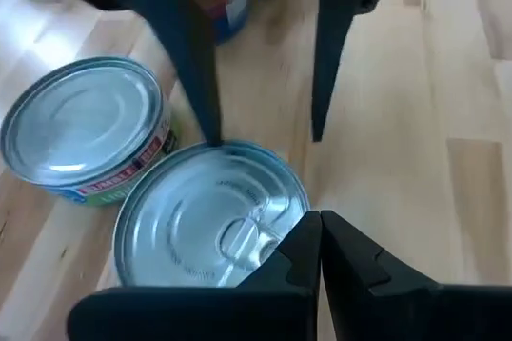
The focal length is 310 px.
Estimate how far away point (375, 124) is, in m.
0.194
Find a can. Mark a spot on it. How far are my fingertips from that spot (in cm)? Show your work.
Where the fingertips would meet: at (322, 226), depth ≈ 11.0 cm
Can: at (88, 127), depth ≈ 16.0 cm
Ahead = object depth − fingertip depth = 16.0 − 11.0 = 5.0 cm
Right of the fingertips ≈ -11.8 cm
Down from the fingertips ≈ -4.3 cm
Straight-line distance = √(ahead² + right² + down²) = √(5.0² + (-11.8)² + (-4.3)²) = 13.5 cm
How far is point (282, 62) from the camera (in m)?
0.221
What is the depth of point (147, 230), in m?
0.145
